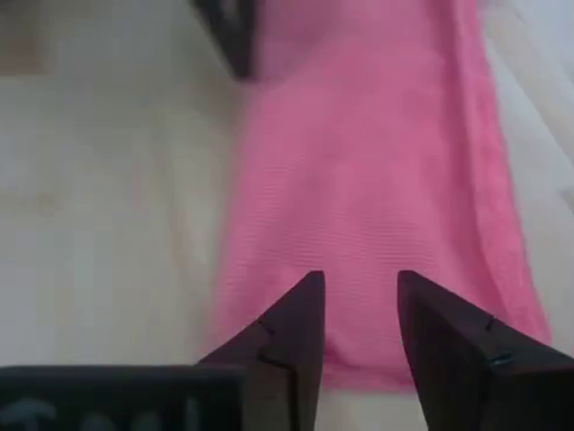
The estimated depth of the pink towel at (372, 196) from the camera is one hundred eighty-nine millimetres.
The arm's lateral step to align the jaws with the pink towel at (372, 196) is twelve millimetres to the right.
